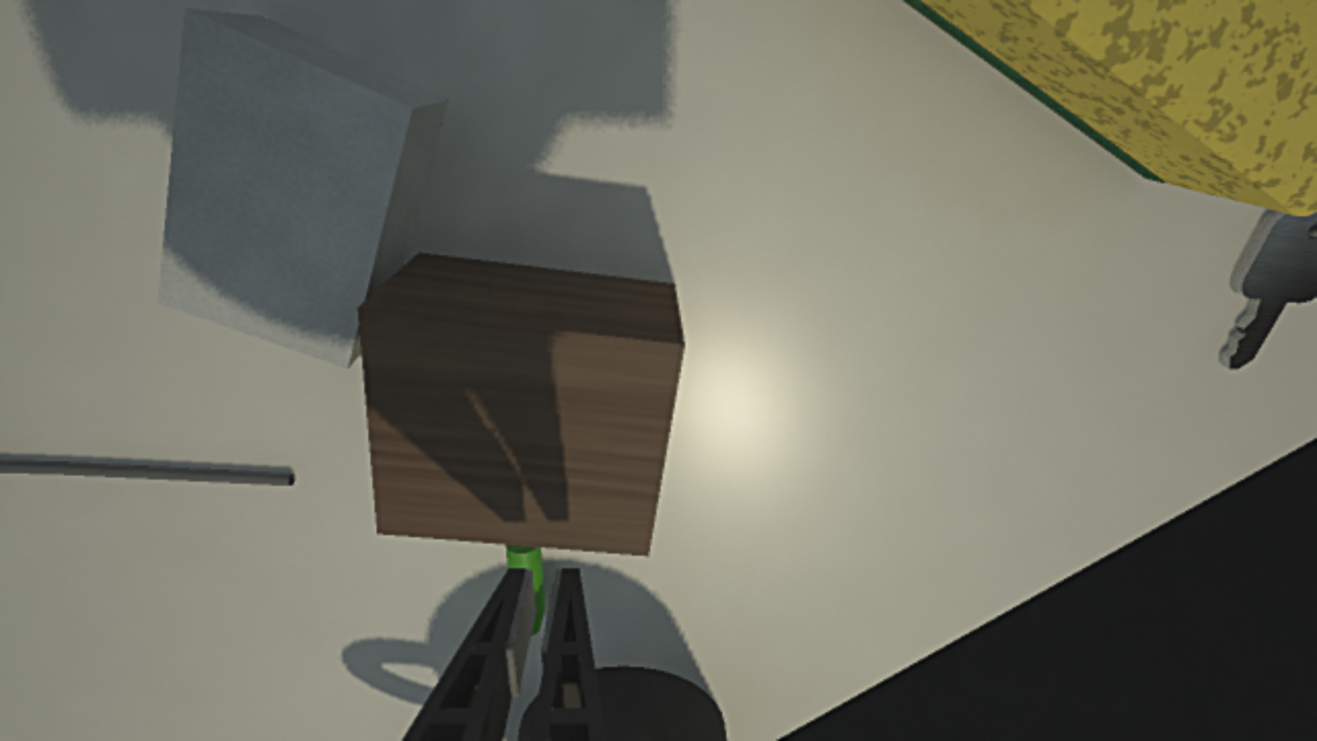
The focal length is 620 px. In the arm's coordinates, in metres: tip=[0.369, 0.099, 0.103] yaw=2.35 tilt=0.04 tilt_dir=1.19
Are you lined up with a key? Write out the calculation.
Key: at (1272, 278)
Where the gripper would land: (555, 534)
Offset right in the image ≈ 0.165 m
Offset up in the image ≈ 0.048 m
Image right, in the arm's axes = (cos(yaw), sin(yaw)) = (cos(2.35), sin(2.35)) = (-0.703, 0.711)
Image up, in the arm's axes = (-sin(yaw), cos(yaw)) = (-0.711, -0.703)
Move = offset right × image right + offset up × image up = 0.165 × (-0.703, 0.711) + 0.048 × (-0.711, -0.703) = (-0.150, 0.084) m
Goal = tip + move = (0.369, 0.099) + (-0.150, 0.084) = (0.219, 0.183) m
Distance to move = √((-0.150)² + 0.084²) = 0.172 m
Lined up (within 0.02 m)? 0.172 ≥ 0.02, so no
